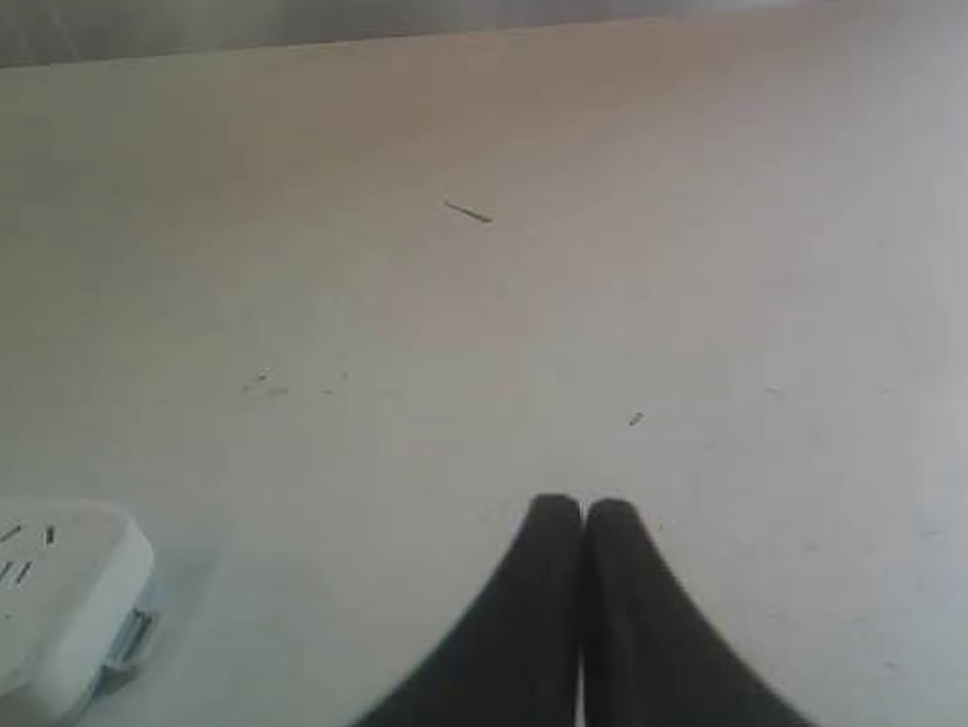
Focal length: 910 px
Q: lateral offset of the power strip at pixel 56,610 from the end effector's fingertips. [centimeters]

left by 13.9

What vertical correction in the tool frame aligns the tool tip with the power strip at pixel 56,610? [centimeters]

down by 9.0

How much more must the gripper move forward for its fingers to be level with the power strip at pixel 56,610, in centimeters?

10.4

